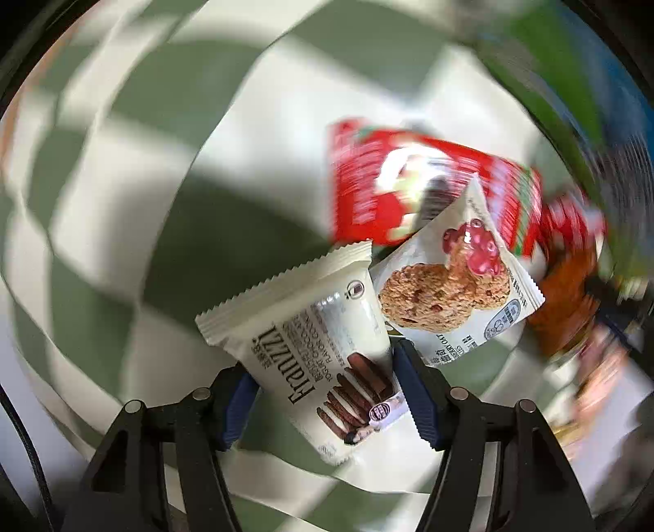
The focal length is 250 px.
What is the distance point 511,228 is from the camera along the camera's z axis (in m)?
0.102

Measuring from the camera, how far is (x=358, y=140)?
0.086 m

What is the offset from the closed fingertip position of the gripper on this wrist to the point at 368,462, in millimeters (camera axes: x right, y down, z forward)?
(25, 89, 1)

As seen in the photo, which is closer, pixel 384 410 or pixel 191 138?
pixel 191 138

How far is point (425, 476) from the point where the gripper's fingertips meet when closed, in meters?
0.147

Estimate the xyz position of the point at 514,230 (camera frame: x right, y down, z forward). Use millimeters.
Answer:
(94, -23, 102)

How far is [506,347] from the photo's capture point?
120 mm

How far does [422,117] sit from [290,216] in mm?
70

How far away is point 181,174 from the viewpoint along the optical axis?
82mm

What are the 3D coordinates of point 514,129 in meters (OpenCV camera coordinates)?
(0.101, -0.080, 0.093)

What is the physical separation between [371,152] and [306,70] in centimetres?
4.5

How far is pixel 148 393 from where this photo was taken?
0.102 metres

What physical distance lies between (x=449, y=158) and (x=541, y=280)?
0.100 meters

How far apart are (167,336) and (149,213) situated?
0.189 ft

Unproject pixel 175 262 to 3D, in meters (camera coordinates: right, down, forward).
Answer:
(-0.066, -0.006, 0.093)

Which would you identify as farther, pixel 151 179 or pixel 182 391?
pixel 182 391

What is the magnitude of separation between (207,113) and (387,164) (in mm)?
76

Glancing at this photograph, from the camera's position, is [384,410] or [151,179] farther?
[384,410]

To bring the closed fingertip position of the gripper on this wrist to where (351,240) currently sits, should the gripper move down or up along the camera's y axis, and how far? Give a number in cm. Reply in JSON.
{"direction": "up", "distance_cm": 4.8}

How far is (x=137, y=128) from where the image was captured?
0.072 m

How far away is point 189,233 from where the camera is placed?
90mm

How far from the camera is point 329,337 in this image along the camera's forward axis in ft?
0.295

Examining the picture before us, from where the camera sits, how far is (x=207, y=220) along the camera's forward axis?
0.293 ft

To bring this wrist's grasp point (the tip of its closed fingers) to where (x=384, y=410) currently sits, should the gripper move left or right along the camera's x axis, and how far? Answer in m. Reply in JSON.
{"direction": "right", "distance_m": 0.025}

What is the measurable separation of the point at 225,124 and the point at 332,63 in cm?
5.1
